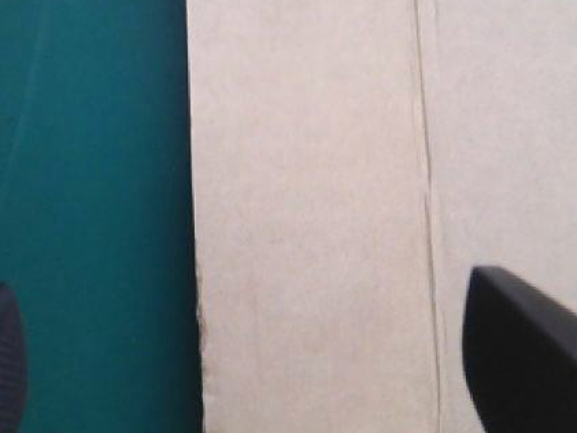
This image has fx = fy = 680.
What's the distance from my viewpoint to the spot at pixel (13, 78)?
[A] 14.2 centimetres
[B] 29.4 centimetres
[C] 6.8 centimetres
[B] 29.4 centimetres
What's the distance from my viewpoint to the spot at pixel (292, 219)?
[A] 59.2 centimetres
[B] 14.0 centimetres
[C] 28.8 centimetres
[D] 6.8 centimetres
[C] 28.8 centimetres
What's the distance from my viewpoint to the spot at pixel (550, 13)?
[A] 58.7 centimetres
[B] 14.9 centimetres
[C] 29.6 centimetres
[C] 29.6 centimetres
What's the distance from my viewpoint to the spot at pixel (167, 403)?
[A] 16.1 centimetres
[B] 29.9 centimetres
[B] 29.9 centimetres
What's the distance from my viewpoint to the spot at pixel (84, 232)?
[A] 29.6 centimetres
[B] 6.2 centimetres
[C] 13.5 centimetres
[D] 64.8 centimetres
[A] 29.6 centimetres
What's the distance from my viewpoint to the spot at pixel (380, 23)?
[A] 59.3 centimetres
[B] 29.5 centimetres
[B] 29.5 centimetres
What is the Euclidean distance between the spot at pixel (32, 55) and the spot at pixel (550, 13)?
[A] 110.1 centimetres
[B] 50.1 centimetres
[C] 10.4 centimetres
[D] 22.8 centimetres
[D] 22.8 centimetres
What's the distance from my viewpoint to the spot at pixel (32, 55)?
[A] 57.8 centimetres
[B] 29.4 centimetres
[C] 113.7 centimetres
[B] 29.4 centimetres
